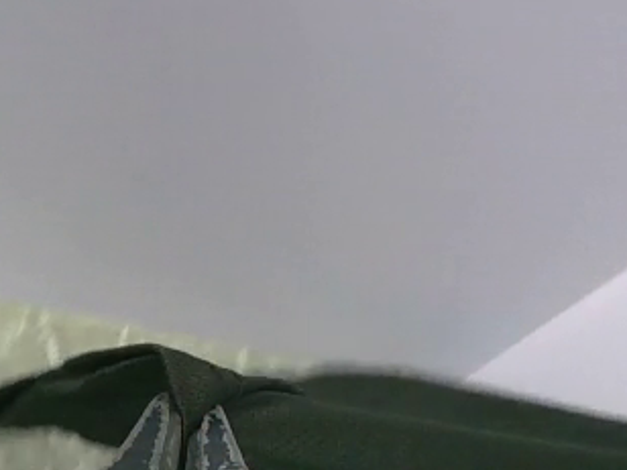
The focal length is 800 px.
The z-distance from the camera to the spot at [607, 169] is 82.1 cm.
The range from the camera to the spot at [440, 53] is 65.0 cm.
The estimated depth of the spot at [125, 228] from the camera is 70.6 cm.
Looking at the spot at [117, 342] and the spot at [397, 88], the one further back is the spot at [117, 342].
The spot at [499, 41] is at a depth of 65.8 cm.
